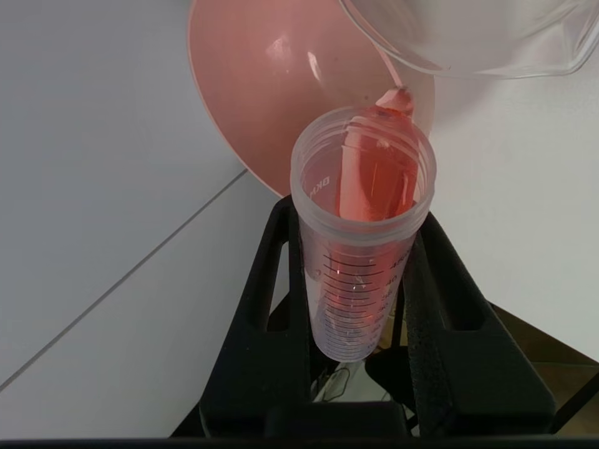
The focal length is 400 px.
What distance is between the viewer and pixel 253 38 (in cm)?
25.1

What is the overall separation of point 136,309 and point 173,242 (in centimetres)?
7.8

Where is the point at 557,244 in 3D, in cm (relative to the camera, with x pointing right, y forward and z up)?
(17.1, 25.8, -1.3)

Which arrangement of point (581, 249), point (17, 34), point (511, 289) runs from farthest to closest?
point (511, 289) → point (581, 249) → point (17, 34)

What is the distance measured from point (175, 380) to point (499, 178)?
0.506 m

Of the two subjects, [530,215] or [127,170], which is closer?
[530,215]

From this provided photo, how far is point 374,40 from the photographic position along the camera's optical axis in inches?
4.63

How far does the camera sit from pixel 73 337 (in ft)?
1.172

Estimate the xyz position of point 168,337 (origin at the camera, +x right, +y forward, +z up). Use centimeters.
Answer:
(-15.7, 49.1, -13.6)

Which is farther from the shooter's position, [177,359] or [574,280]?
[177,359]

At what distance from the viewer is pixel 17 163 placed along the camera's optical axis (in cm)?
25.3

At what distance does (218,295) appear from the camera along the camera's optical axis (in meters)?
0.554

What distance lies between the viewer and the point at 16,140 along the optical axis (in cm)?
24.6

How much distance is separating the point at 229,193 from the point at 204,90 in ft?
0.671

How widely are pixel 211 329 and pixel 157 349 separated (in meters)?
0.109

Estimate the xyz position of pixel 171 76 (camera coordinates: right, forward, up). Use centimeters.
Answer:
(-9.8, 31.4, 11.5)

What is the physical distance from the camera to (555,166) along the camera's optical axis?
0.732ft

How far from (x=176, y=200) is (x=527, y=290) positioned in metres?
0.314

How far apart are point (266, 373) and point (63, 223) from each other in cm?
28.2

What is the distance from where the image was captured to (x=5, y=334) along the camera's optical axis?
30.1 cm

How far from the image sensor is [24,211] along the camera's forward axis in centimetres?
27.0

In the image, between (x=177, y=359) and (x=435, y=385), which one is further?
(x=177, y=359)

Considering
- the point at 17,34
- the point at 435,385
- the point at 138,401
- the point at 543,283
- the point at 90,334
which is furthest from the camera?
the point at 138,401
